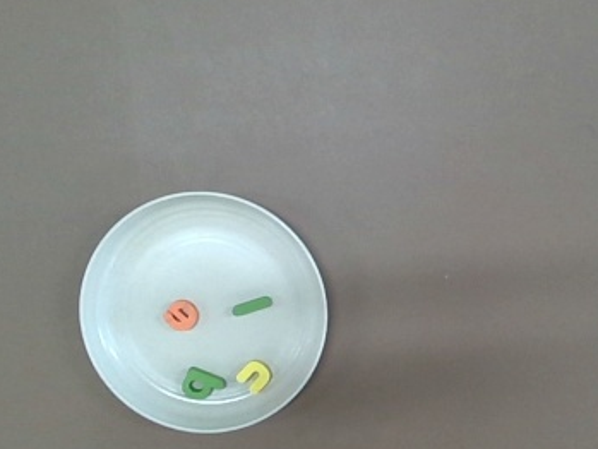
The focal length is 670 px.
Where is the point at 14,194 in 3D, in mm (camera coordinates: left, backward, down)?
(232, -563, -24)

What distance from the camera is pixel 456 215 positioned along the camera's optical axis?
54.2cm

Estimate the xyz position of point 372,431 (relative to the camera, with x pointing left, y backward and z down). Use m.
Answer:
(-0.064, -0.563, 0.179)

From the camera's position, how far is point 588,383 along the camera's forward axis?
54.8cm

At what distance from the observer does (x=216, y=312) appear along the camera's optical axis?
1.830ft

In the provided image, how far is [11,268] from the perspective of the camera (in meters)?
0.569

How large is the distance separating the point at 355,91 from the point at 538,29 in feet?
0.507

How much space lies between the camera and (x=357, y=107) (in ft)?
1.771

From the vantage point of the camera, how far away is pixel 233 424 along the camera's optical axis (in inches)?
21.49

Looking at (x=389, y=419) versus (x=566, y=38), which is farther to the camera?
(x=389, y=419)

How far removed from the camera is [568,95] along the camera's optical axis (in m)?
0.529

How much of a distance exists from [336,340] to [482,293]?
129mm

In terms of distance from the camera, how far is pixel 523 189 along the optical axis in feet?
1.763

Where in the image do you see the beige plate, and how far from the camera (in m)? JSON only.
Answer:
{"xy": [132, 359], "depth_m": 0.560}

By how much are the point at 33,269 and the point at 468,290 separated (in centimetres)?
36.4

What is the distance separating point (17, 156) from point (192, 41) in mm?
170

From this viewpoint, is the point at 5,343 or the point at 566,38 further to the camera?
the point at 5,343
